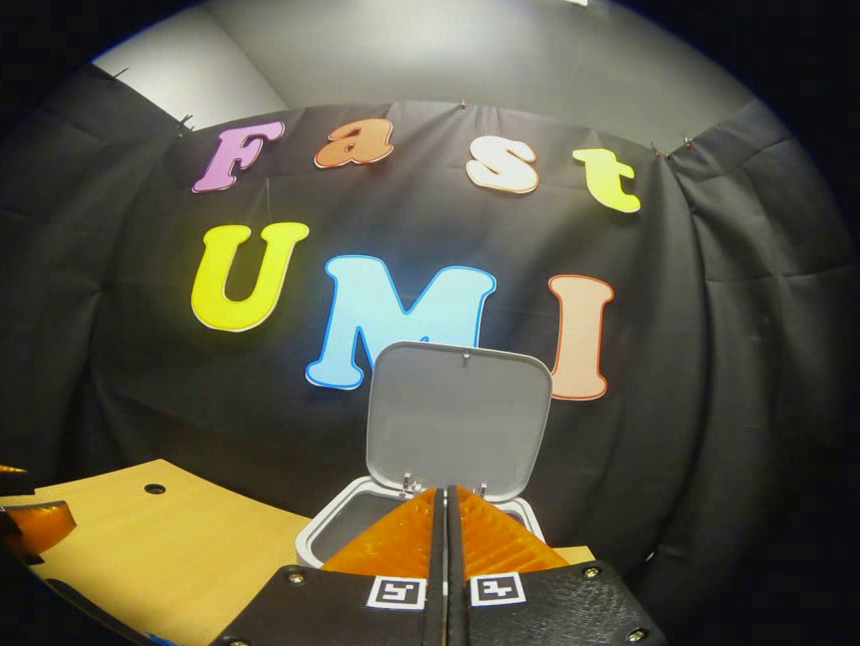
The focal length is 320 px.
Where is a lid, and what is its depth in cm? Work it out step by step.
Pixel: (460, 397)
Edges: (369, 408), (542, 432)
Apparent size = √((542 - 369)² + (432 - 408)²) = 175 px
True size ≈ 18.8 cm
Distance from the camera = focal length · true size / apparent size = 320 · 18.8 / 175 = 34.4 cm
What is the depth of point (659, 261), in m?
0.626
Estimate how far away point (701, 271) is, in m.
0.605
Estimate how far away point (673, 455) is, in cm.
56.7
